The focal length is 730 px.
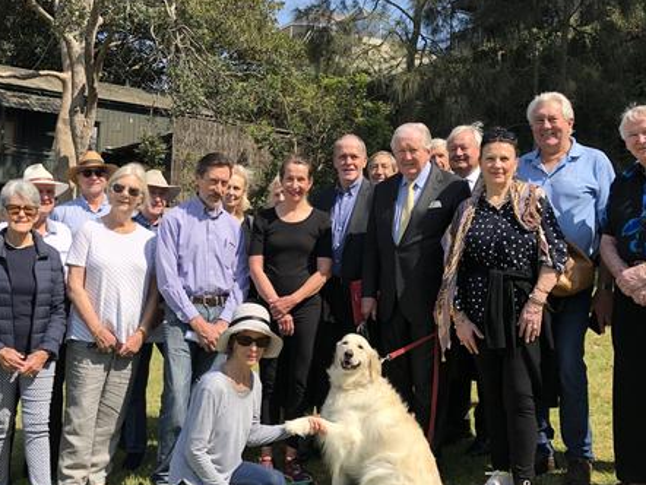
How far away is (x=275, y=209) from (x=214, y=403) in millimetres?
1707

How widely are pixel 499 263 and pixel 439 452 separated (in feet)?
5.05

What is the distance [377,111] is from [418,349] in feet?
50.4

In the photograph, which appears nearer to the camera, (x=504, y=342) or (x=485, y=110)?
(x=504, y=342)

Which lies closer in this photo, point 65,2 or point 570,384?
point 570,384

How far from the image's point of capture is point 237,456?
4.23 m

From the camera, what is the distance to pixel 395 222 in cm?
495

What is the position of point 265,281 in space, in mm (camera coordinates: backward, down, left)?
(-5081, 269, 404)

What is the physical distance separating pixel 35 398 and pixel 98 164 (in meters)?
2.16

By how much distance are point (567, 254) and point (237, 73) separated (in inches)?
568

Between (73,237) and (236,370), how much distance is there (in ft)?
5.51

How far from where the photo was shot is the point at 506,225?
449 cm

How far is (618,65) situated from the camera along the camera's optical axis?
19.4 m

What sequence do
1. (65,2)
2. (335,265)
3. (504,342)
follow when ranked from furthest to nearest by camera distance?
1. (65,2)
2. (335,265)
3. (504,342)

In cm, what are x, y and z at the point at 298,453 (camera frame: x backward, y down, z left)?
(-531, 153, 18)

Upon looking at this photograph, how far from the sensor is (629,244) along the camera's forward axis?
4.41 meters

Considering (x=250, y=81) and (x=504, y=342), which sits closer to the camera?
(x=504, y=342)

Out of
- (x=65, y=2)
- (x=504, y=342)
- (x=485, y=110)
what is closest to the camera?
(x=504, y=342)

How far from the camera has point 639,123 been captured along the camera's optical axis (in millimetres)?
4355

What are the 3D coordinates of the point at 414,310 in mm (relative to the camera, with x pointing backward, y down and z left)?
(-4842, 448, -602)

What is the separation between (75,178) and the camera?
6.18 meters

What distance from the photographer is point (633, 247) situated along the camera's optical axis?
172 inches

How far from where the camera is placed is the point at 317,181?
18736mm
